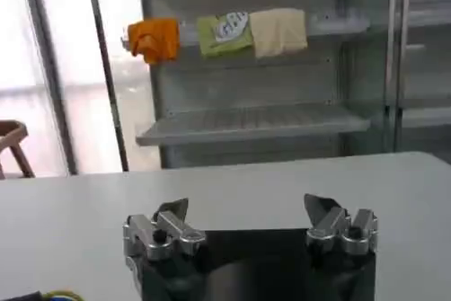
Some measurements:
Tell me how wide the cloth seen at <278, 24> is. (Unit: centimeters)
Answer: approximately 18 centimeters
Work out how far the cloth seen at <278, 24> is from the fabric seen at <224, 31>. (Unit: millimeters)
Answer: approximately 192 millimeters
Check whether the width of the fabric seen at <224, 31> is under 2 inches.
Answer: nope
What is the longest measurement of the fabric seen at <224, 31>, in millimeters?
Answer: approximately 185 millimeters
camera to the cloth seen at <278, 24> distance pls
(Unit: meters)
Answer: approximately 1.05 meters
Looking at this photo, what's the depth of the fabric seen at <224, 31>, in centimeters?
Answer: approximately 106 centimeters
